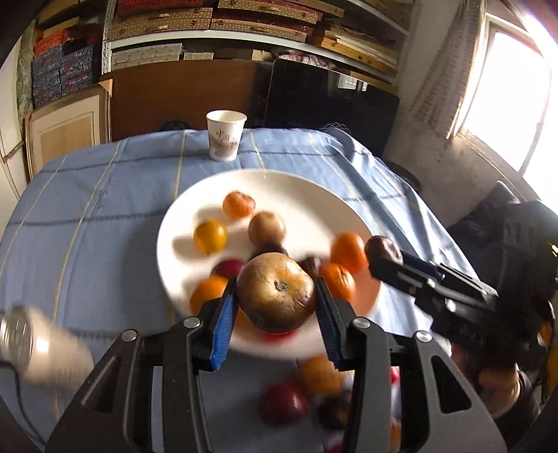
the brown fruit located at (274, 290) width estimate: 4.3 cm.
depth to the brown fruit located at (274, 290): 10.2 cm.
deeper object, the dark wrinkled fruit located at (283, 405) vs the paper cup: The paper cup.
